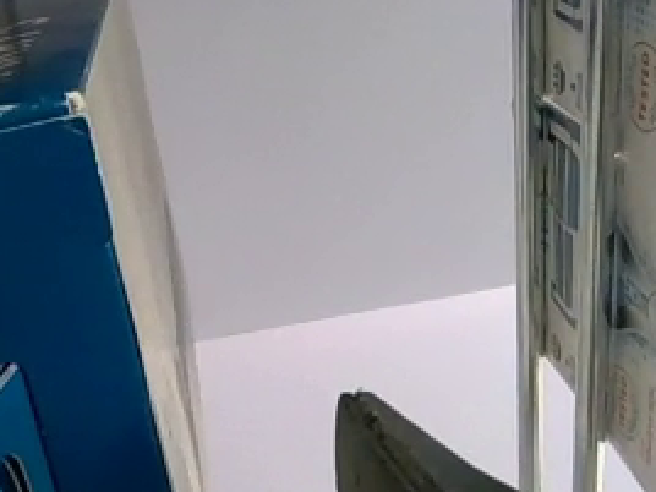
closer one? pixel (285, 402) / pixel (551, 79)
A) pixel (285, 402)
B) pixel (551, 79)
B)
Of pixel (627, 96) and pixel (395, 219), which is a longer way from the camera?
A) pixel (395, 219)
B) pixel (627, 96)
A)
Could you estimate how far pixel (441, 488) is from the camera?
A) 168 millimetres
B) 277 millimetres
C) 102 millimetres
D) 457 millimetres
C)
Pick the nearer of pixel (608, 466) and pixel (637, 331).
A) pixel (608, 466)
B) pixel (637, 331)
B)
